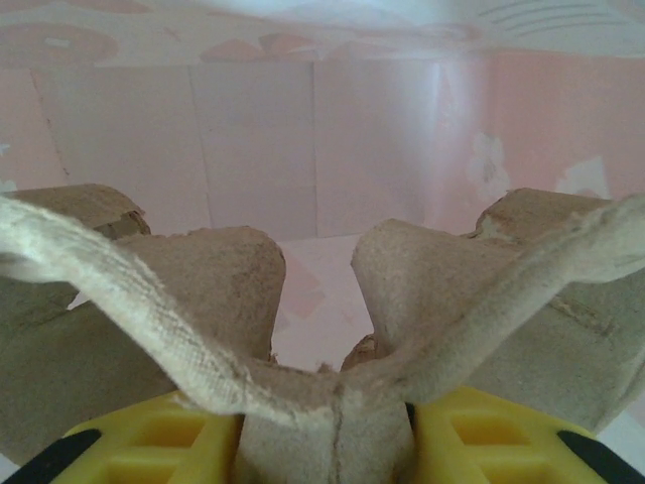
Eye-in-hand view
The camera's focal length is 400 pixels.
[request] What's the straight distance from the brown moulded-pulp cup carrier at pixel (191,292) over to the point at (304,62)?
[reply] 19.2 centimeters.
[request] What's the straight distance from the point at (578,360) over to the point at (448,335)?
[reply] 6.2 centimeters.
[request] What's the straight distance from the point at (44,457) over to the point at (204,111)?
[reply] 19.6 centimeters.
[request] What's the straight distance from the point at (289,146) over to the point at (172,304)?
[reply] 19.2 centimeters.
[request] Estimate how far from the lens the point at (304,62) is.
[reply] 22.2 centimeters.
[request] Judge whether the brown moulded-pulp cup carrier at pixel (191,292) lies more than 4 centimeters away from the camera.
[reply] Yes.
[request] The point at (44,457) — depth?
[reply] 5.6 centimeters.
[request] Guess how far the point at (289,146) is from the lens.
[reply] 23.9 centimeters.
